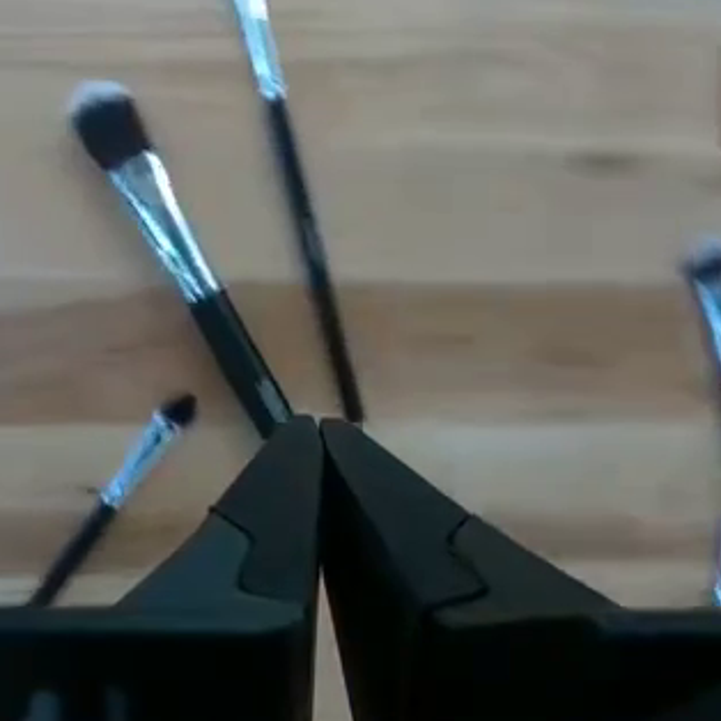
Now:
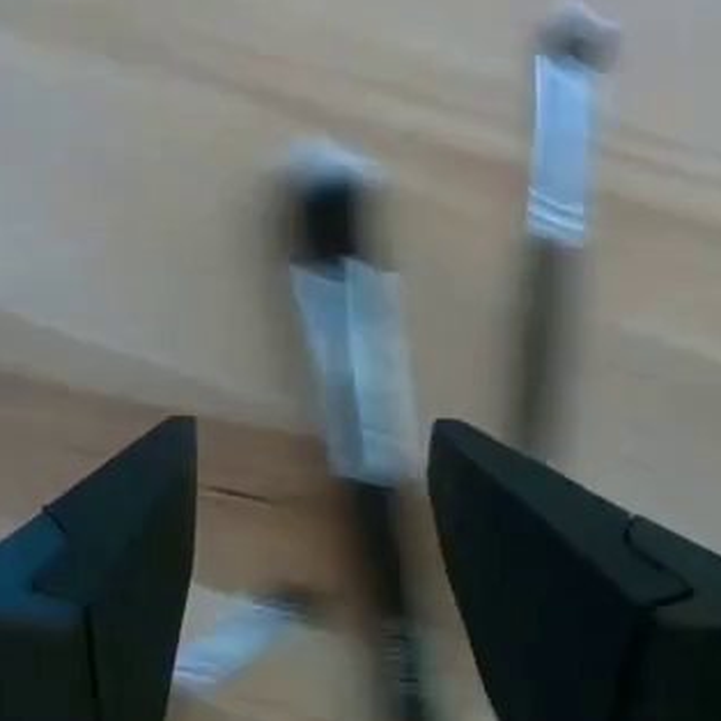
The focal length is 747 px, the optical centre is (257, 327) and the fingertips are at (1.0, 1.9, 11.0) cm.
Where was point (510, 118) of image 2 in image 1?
[221, 30]
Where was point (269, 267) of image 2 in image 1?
[87, 179]
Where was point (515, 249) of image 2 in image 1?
[254, 116]
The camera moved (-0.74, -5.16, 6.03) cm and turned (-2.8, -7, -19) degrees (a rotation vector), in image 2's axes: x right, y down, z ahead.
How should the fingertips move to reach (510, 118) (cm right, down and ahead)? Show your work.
Same point in image 1: (221, 30)
Lens distortion: small
With the camera's turn undone = (221, 30) rotated by (2.8, 7, 19) degrees = (419, 4)
Disparity in y = 4 − 118 = -114 px
Pixels from centre = 4 − 327 = -323 px
Depth = (focal length × move down − pixels from centre × move ahead) / disparity = (747 × (-5.16) − (-323) × 6.03) / (-114) = (-3854.52 − (-1947.69)) / (-114) = -1906.83 / (-114) = 16.7 cm
Right of the camera = (x − centre x) × depth / focal length = (510 − 257) × 16.7 / 747 = 5.7 cm
Down from the camera = (y − centre y) × depth / focal length = (118 − 327) × 16.7 / 747 = -4.7 cm
From the fingertips = (right, down, depth) − fingertips = (5.7, -4.7, 16.7) − (1.0, 1.9, 11.0) = (4.7, -6.6, 5.7) cm
If I closed now, would that point be between the fingertips? no
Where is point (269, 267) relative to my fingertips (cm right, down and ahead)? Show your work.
Same point in image 1: (87, 179)
Lens distortion: small
With the camera's turn undone = (87, 179) rotated by (2.8, 7, 19) degrees = (240, 112)
Disparity in y = 112 − 267 = -155 px
Pixels from centre = 112 − 327 = -215 px
Depth = (focal length × move down − pixels from centre × move ahead) / disparity = (747 × (-5.16) − (-215) × 6.03) / (-155) = (-3854.52 − (-1296.45)) / (-155) = -2558.07 / (-155) = 16.5 cm
Right of the camera = (x − centre x) × depth / focal length = (269 − 257) × 16.5 / 747 = 0.3 cm
Down from the camera = (y − centre y) × depth / focal length = (267 − 327) × 16.5 / 747 = -1.3 cm
From the fingertips = (right, down, depth) − fingertips = (0.3, -1.3, 16.5) − (1.0, 1.9, 11.0) = (-0.7, -3.2, 5.5) cm
If I closed now, would that point be between the fingertips? no
